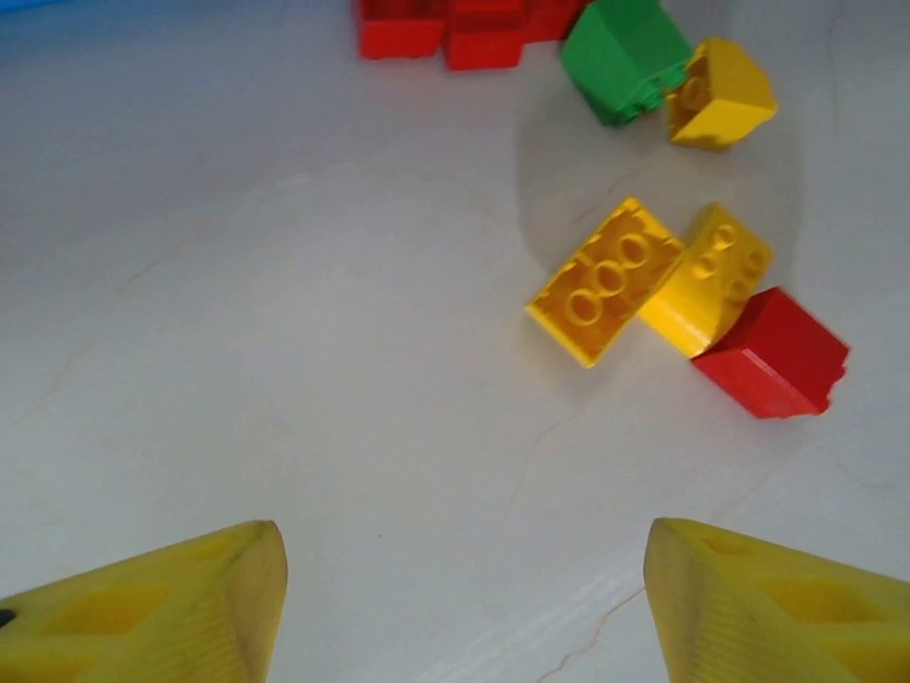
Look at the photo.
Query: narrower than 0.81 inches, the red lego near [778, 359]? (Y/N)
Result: N.
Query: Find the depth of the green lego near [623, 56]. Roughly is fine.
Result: That's 9 inches.
